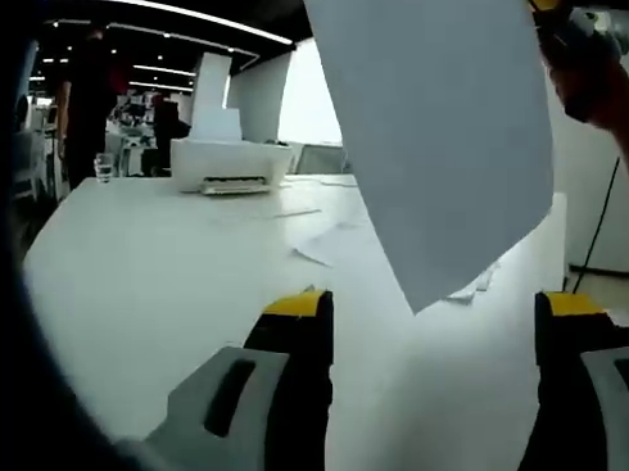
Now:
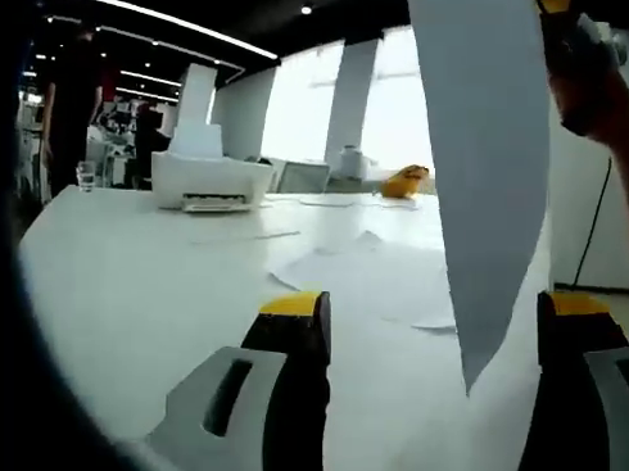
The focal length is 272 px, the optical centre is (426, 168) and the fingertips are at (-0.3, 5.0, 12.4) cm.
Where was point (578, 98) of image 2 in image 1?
[578, 87]
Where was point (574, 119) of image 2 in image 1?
[575, 107]
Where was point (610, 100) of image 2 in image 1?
[610, 88]
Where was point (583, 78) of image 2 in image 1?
[581, 69]
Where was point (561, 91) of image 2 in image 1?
[561, 82]
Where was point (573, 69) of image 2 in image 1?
[569, 61]
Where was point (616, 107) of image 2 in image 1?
[617, 94]
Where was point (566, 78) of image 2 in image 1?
[565, 70]
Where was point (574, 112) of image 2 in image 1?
[574, 99]
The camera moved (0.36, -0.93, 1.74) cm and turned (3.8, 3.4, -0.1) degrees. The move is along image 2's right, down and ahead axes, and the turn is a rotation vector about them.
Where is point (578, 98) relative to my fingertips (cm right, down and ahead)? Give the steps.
Same point in image 1: (578, 87)
Lens distortion: too large to triangulate
Estimated depth ≈ 24.2 cm
Right of the camera ≈ 15.7 cm
Down from the camera ≈ -7.3 cm
From the fingertips = (right, down, depth) - fingertips = (15.7, -7.3, 24.2) - (-0.3, 5.0, 12.4) = (16.0, -12.3, 11.8) cm
If I closed now, would that point be between the fingertips? no
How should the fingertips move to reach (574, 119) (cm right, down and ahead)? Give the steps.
Same point in image 1: (575, 107)
Lens distortion: too large to triangulate
Estimated depth ≈ 25.7 cm
Right of the camera ≈ 15.9 cm
Down from the camera ≈ -5.2 cm
From the fingertips = (right, down, depth) - fingertips = (15.9, -5.2, 25.7) - (-0.3, 5.0, 12.4) = (16.2, -10.2, 13.3) cm
If I closed now, would that point be between the fingertips? no
